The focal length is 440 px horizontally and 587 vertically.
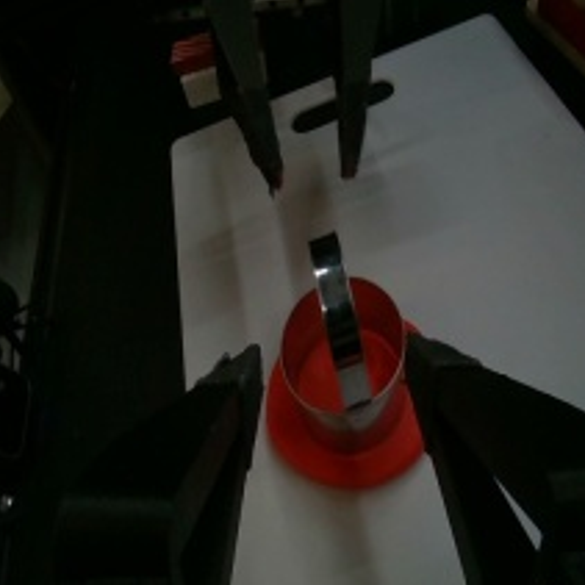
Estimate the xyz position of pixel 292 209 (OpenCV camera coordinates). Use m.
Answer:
(0.000, -0.040, 0.284)

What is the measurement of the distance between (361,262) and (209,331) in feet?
0.305

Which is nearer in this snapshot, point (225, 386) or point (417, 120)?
point (225, 386)

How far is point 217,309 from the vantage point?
25.7cm

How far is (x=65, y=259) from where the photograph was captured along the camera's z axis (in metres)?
0.310

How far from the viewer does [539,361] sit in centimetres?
20.3

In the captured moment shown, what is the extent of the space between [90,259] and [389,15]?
0.906ft

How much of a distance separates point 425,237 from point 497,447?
179 millimetres

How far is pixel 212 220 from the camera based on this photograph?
295mm

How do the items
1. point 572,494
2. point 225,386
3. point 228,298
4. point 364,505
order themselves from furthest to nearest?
point 228,298
point 364,505
point 225,386
point 572,494

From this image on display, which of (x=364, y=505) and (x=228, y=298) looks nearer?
(x=364, y=505)

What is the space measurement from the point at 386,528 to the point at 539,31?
302 mm

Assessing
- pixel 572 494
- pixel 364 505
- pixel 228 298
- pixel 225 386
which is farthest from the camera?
pixel 228 298

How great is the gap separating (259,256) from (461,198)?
0.415 feet

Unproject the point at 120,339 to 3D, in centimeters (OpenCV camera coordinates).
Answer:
(-10.4, 2.1, 26.4)

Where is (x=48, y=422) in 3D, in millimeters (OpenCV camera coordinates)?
(-138, 55, 247)

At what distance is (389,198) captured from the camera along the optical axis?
27.3 centimetres

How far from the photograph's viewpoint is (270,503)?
0.644ft

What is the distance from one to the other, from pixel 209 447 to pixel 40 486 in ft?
0.625

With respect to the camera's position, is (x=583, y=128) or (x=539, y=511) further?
(x=583, y=128)

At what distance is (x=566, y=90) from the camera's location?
0.287m

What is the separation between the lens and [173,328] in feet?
0.851

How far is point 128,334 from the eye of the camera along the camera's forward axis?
265 millimetres
